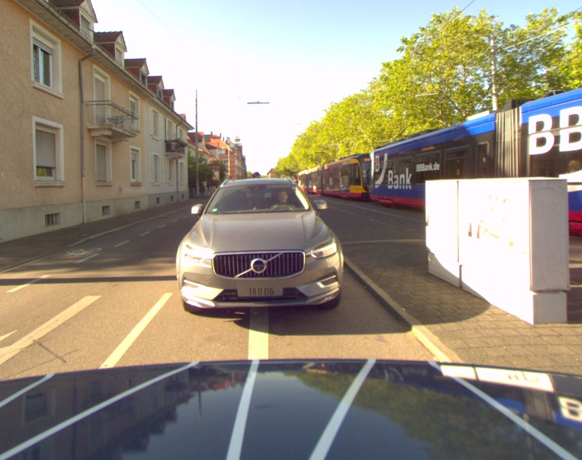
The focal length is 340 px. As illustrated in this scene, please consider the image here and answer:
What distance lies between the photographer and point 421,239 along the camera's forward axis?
9.61 m

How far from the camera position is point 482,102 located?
32610 mm

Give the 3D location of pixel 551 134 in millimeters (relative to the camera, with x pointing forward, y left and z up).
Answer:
(8240, -5827, 2214)

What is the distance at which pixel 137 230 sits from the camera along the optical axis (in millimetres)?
13179

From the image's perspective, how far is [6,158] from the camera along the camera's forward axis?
8.87 metres

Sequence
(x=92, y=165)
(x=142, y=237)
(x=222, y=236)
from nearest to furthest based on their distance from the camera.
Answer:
(x=222, y=236)
(x=142, y=237)
(x=92, y=165)

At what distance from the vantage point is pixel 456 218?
462cm

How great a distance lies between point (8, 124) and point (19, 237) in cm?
336

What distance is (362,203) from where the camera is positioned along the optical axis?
78.6 feet

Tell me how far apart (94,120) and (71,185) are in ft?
10.8

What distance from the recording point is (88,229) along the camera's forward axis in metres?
12.5

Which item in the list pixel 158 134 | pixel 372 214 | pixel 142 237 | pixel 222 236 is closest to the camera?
pixel 222 236

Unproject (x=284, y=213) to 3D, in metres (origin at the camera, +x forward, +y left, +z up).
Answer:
(5.77, 0.16, 0.30)

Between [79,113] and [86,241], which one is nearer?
[86,241]

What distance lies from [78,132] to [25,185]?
3895mm

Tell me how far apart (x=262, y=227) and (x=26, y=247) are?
836 centimetres

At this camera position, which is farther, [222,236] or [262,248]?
[222,236]

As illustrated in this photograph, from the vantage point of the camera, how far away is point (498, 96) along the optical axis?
2964cm

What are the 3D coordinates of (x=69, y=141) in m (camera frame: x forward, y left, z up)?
(12.02, 8.55, 3.35)

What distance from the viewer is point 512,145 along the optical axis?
369 inches

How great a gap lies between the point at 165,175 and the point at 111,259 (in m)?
18.3

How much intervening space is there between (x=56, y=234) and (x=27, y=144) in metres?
3.18

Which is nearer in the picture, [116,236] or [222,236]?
[222,236]
